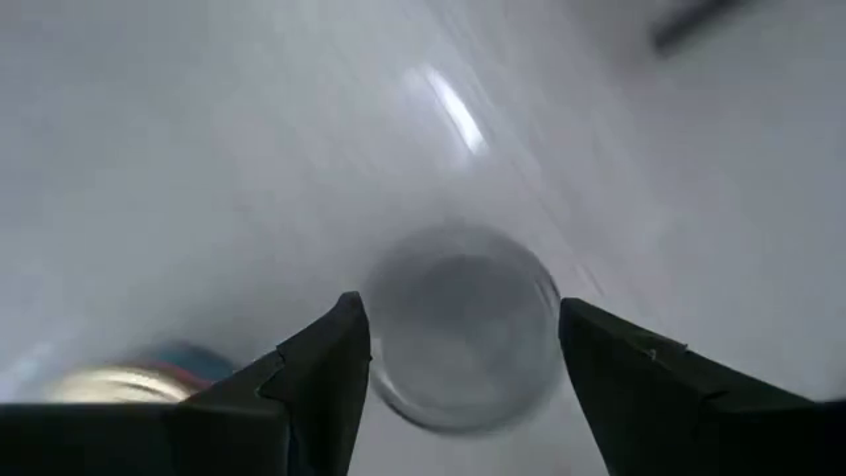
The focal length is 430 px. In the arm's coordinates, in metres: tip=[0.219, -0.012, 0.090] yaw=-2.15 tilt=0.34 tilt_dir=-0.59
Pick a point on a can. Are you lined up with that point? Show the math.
Can: pixel (175, 369)
Going straight down, the gripper lands at: (450, 276)
Offset right in the picture ≈ -0.113 m
Offset up in the picture ≈ -0.034 m
Picture right, in the arm's axes = (cos(yaw), sin(yaw)) = (cos(-2.15), sin(-2.15)) = (-0.547, -0.837)
Picture up, in the arm's axes = (-sin(yaw), cos(yaw)) = (0.837, -0.547)
Move = offset right × picture right + offset up × picture up = -0.113 × (-0.547, -0.837) + (-0.034) × (0.837, -0.547) = (0.033, 0.113) m
Goal = tip + move = (0.219, -0.012) + (0.033, 0.113) = (0.252, 0.101) m
Distance to move = √(0.033² + 0.113²) = 0.118 m
Lined up (within 0.02 m)? 0.118 ≥ 0.02, so no
